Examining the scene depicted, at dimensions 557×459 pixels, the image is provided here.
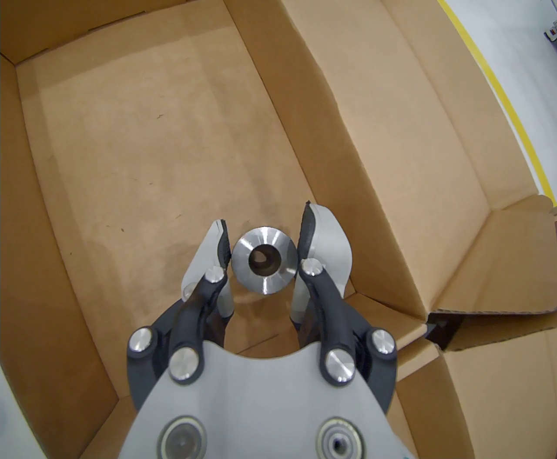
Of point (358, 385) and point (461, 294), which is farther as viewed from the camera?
point (461, 294)

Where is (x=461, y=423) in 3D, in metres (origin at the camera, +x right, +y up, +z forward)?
(0.121, -0.126, 0.110)

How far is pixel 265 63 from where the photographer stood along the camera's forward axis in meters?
0.17

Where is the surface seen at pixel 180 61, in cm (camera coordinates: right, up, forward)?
(-7.7, 14.0, 17.7)

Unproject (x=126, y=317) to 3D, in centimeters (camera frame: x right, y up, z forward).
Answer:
(-10.7, -7.3, 15.4)

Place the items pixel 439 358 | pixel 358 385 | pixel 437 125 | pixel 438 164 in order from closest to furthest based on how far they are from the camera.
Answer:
pixel 358 385 < pixel 439 358 < pixel 438 164 < pixel 437 125

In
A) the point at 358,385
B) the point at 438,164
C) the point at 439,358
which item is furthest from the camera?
the point at 438,164

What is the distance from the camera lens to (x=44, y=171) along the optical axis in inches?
6.23

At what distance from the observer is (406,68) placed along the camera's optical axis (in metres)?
0.19

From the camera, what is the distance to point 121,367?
15.0 cm

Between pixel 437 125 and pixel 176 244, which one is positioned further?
pixel 437 125

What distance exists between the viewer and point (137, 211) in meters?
0.16

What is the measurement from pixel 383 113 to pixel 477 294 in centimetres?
12.4

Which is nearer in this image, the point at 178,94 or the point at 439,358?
the point at 439,358

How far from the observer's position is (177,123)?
0.17 metres

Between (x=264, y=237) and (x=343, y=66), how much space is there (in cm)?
12.0

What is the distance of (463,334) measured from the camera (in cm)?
10.6

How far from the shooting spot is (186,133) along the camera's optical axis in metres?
0.17

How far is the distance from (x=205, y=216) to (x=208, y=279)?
0.09 meters

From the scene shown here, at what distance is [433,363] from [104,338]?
0.23 meters

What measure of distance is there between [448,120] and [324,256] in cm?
24.8

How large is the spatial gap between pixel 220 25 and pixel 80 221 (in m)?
0.21

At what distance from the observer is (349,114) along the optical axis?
0.384ft
